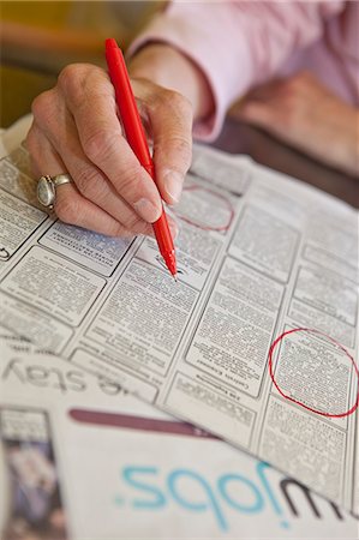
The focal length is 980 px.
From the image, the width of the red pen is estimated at 0.9 cm.
